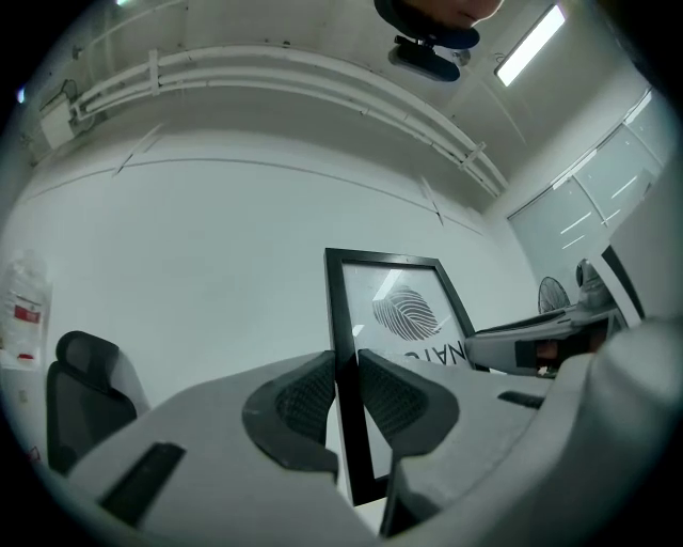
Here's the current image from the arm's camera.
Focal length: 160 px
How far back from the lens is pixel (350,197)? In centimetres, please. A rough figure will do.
94

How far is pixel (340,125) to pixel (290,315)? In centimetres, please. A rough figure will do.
205

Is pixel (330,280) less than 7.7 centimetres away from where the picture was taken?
No

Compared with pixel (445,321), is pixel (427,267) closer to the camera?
No

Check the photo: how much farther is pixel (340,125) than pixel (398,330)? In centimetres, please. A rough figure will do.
134

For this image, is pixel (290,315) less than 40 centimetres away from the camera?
No

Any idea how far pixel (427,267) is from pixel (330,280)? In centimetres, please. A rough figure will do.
12

